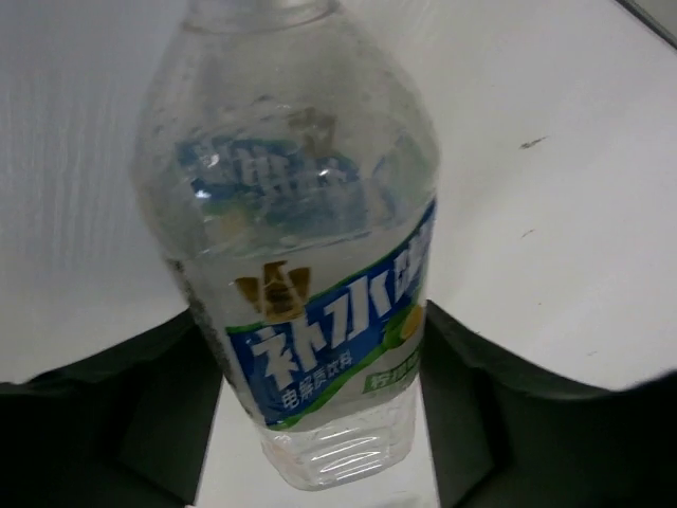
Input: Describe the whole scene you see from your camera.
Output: A clear plastic bottle with a blue, white and green label carrying Chinese text sits between two black gripper fingers. Behind it is a pale, mostly plain surface with a few small dark marks. A darker edge shows in the top right corner.
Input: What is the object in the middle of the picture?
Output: A clear plastic drink bottle
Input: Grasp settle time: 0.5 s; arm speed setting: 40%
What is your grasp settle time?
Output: 0.5 s
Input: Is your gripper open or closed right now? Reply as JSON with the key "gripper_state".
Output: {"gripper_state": "closed"}
Input: At what distance from the camera does point <172, 285> appear? [centimetres] Number only.
Output: 16.1
Input: What's the depth to the blue label at <317, 318>? [centimetres] Number only.
Output: 9.7
